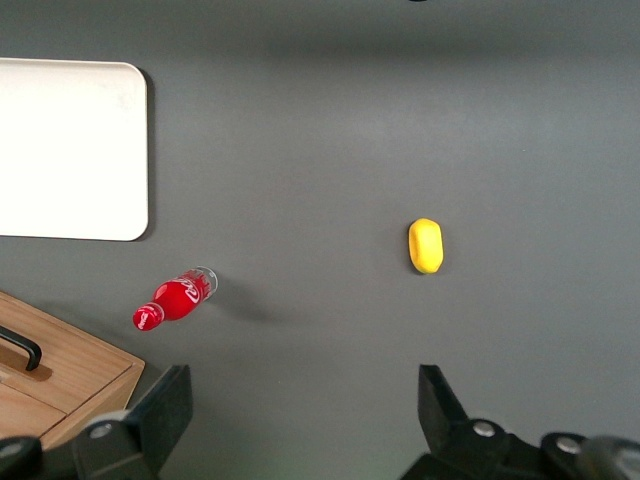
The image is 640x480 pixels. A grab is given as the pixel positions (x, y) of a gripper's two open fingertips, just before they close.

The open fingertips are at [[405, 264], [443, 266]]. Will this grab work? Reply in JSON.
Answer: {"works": true}

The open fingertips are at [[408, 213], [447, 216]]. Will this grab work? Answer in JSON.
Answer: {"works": false, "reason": "slips"}

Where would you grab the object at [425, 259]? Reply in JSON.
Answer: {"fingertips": [[402, 245], [444, 244]]}

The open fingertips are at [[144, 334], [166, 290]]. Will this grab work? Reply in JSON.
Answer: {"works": true}

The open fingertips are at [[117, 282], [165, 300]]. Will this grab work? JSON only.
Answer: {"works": false, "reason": "slips"}

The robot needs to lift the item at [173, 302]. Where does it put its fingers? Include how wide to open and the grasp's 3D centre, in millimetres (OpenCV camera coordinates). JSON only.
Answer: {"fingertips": [[151, 283], [171, 336]], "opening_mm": 69, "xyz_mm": [-198, 84, 465]}

